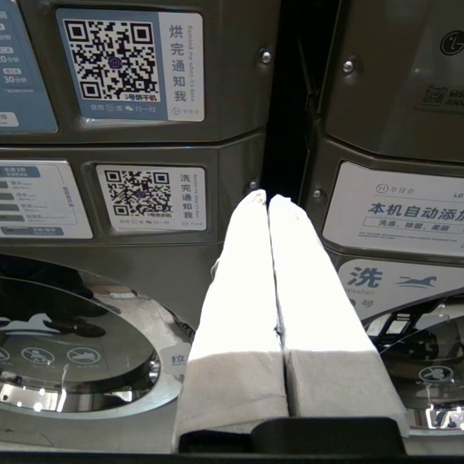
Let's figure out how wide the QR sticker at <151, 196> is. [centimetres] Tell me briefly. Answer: I'd estimate 10.0 cm.
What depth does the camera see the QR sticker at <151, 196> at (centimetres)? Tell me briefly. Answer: Roughly 41.3 cm from the viewpoint.
